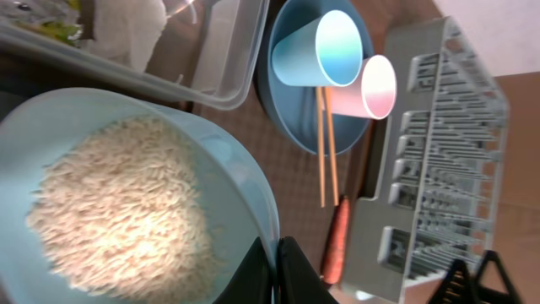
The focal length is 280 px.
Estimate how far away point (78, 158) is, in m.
0.123
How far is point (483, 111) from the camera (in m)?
0.679
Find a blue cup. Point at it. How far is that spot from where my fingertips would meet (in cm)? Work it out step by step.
Where the fingertips would meet: at (269, 249), depth ≈ 9.5 cm
Blue cup: at (315, 67), depth ≈ 27.2 cm
Forward = object depth - fingertip depth = 27.2 - 9.5 = 17.7 cm
Right of the fingertips ≈ 4.5 cm
Down from the fingertips ≈ -11.9 cm
Straight-line distance = √(forward² + right² + down²) = √(17.7² + 4.5² + (-11.9)²) = 21.8 cm
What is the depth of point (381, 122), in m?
0.480
